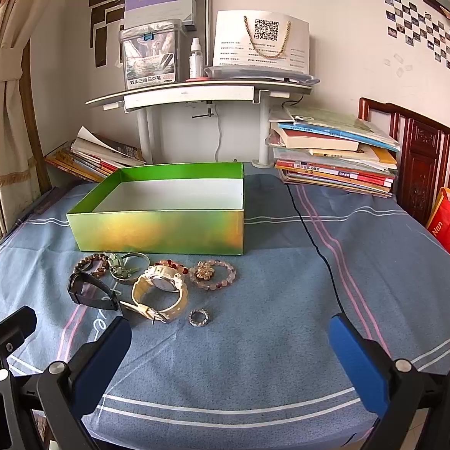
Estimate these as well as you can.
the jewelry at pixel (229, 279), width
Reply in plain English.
Best guess: 5.9cm.
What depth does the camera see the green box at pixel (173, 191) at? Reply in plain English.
About 48.3cm from the camera.
